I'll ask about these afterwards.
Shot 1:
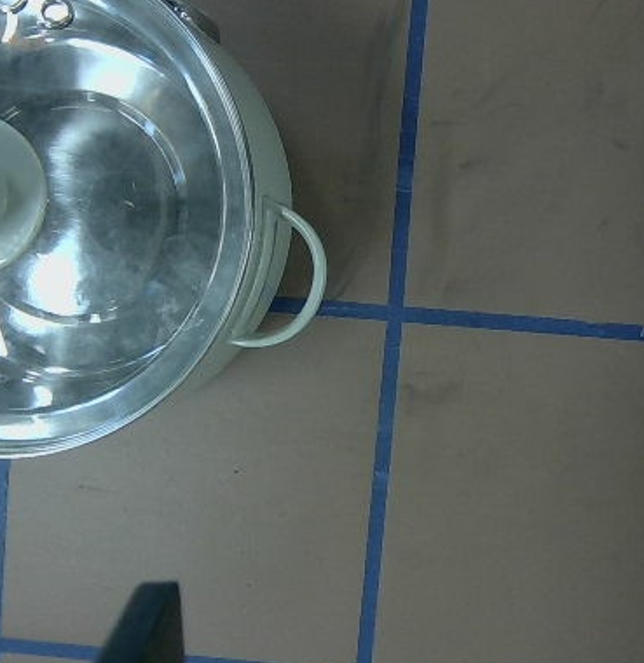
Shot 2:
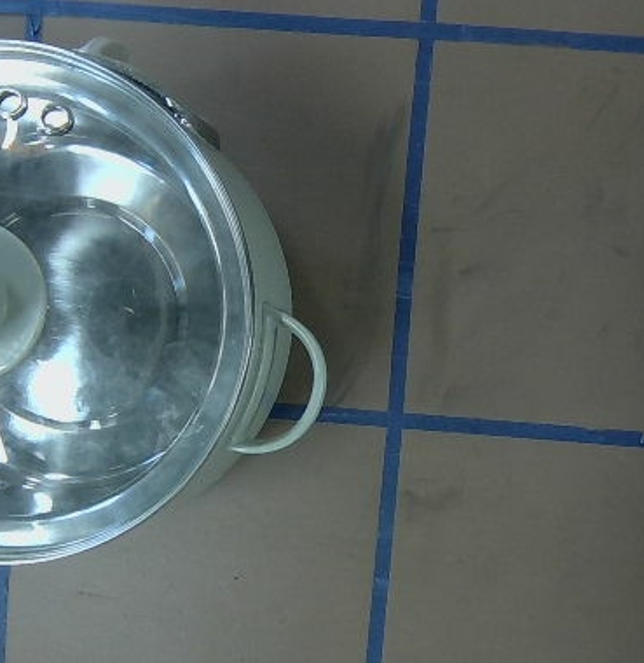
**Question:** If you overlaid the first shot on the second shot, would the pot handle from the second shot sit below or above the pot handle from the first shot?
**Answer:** below

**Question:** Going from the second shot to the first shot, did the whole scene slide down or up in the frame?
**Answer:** up

